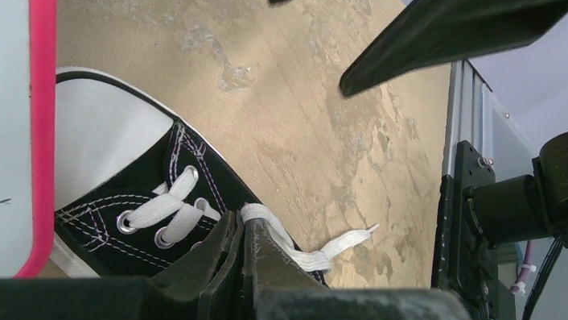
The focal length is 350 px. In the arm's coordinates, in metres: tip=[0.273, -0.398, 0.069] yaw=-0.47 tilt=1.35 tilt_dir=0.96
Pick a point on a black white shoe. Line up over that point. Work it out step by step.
Black white shoe: pixel (150, 185)
Going straight down, the gripper lands at: (191, 246)
Offset right in the image ≈ -0.036 m
Offset up in the image ≈ 0.014 m
Image right, in the arm's axes = (cos(yaw), sin(yaw)) = (cos(-0.47), sin(-0.47)) = (0.892, -0.453)
Image up, in the arm's axes = (-sin(yaw), cos(yaw)) = (0.453, 0.892)
Move = offset right * image right + offset up * image up = -0.036 * (0.892, -0.453) + 0.014 * (0.453, 0.892) = (-0.026, 0.029) m
Goal = tip + move = (0.273, -0.398) + (-0.026, 0.029) = (0.247, -0.369) m
Distance to move = sqrt((-0.026)^2 + 0.029^2) = 0.039 m
Lined up before moving (within 0.02 m)? 0.039 >= 0.02, so no
